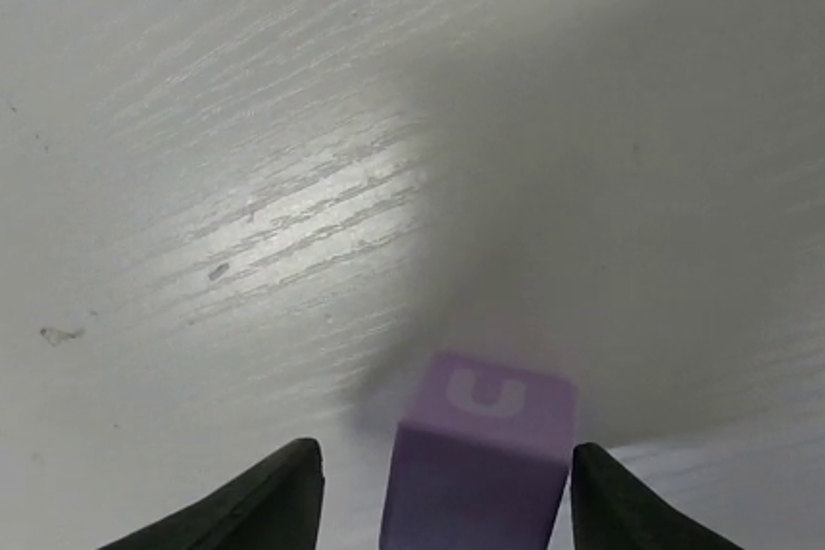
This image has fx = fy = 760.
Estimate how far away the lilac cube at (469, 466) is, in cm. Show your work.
True span ≈ 2.9 cm
Endpoints: (395, 449), (561, 488)
Span in the image = √((561 − 395)² + (488 − 449)²) = 171 px
Depth = focal length × true span / span in the image = 760 × 2.9 / 171 = 12.9 cm
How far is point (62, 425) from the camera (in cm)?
17.6
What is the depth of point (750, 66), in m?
0.12
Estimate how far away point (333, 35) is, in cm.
13.0
